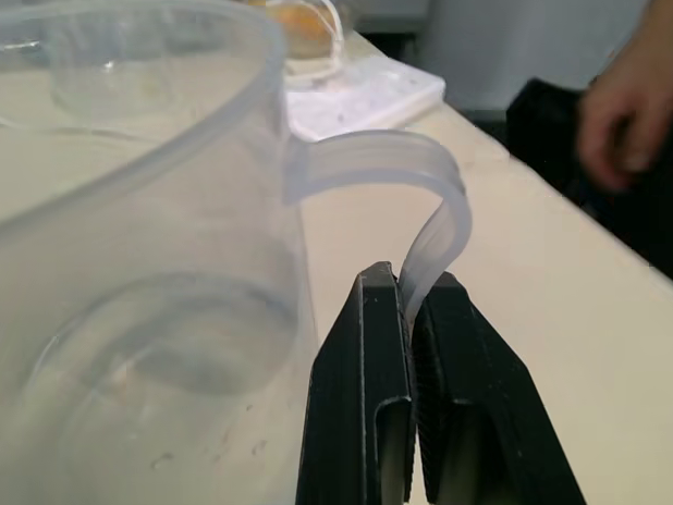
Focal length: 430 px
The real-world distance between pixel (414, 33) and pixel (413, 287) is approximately eighty-nine centimetres.
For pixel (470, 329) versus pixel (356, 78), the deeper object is pixel (356, 78).
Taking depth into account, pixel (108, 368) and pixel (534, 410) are fifteen centimetres apart.
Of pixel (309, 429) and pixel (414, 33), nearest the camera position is pixel (309, 429).
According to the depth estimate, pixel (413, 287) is eight centimetres from the camera.
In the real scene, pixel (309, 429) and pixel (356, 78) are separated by thirty-nine centimetres, point to point.
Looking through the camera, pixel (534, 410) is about six centimetres away.
